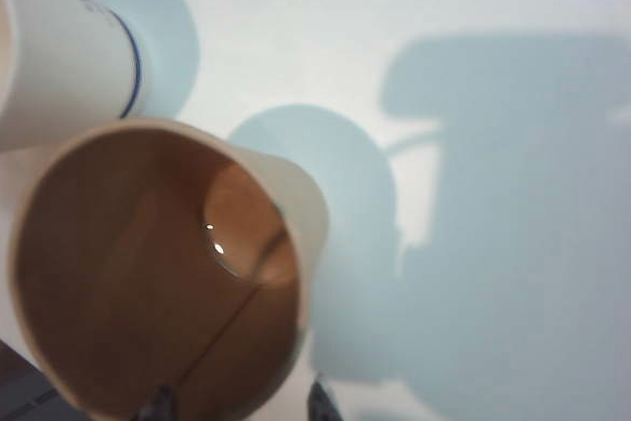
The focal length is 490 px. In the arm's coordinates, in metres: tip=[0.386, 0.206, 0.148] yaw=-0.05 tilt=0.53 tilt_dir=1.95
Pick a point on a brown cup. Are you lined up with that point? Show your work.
Brown cup: at (168, 241)
Going straight down, the gripper lands at: (273, 347)
Error right in the picture ~ -0.055 m
Error up in the picture ~ 0.013 m
Picture right, in the arm's axes = (cos(yaw), sin(yaw)) = (cos(-0.05), sin(-0.05)) = (0.999, -0.050)
Picture up, in the arm's axes = (-sin(yaw), cos(yaw)) = (0.050, 0.999)
Move = error right * picture right + error up * picture up = -0.055 * (0.999, -0.050) + 0.013 * (0.050, 0.999) = (-0.054, 0.016) m
Goal = tip + move = (0.386, 0.206) + (-0.054, 0.016) = (0.332, 0.222) m
Distance to move = sqrt((-0.054)**2 + 0.016**2) = 0.056 m
Lined up (within 0.02 m)? 0.056 >= 0.02, so no
